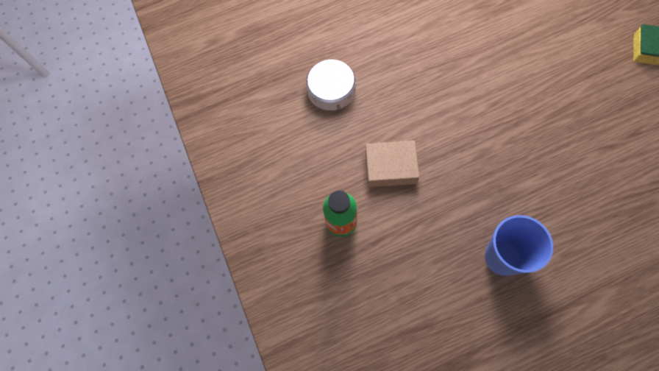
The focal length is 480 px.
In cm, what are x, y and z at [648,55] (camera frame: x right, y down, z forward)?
(53.5, -21.8, 79.9)

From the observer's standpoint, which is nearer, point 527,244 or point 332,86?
point 527,244

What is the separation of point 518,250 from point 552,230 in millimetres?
66

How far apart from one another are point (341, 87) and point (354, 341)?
0.40 m

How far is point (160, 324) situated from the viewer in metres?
1.42

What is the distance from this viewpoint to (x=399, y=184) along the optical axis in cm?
76.2

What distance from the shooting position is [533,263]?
25.82 inches

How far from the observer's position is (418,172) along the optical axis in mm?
742

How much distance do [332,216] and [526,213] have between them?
30.9 centimetres

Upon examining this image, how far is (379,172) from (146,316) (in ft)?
3.34

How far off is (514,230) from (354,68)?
1.271 feet

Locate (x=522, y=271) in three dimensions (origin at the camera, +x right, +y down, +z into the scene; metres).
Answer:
(0.251, 0.111, 0.618)

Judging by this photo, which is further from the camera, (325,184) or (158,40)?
(158,40)

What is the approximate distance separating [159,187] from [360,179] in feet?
3.30

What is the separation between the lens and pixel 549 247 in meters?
0.63

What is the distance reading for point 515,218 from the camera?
0.64 meters

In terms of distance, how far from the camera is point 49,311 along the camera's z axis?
4.761ft

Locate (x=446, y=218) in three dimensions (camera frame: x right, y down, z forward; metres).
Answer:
(0.182, 0.051, 0.743)

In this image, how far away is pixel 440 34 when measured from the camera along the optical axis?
2.828 feet

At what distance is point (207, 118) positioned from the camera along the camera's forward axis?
0.83 meters

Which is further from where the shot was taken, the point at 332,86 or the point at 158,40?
the point at 158,40
